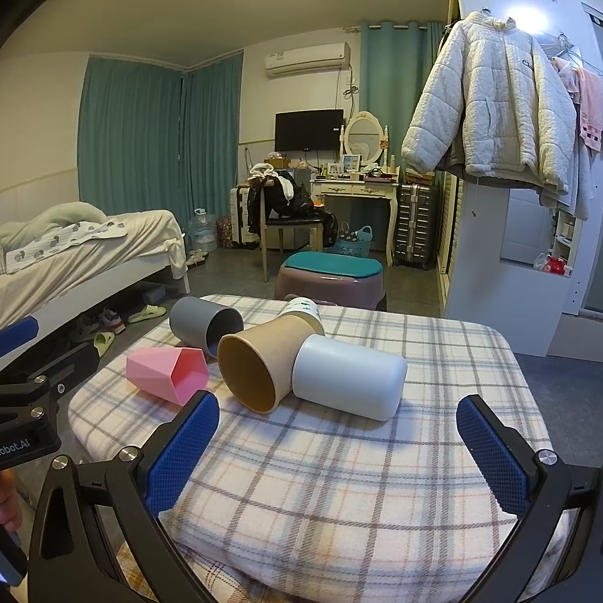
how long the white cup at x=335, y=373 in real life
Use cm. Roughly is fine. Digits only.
10
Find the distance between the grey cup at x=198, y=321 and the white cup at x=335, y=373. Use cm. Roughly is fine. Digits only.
20
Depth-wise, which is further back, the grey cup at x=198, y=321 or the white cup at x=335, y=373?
grey cup
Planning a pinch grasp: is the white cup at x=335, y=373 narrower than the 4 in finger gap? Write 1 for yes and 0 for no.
1
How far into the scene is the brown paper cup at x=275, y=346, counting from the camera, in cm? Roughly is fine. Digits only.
27
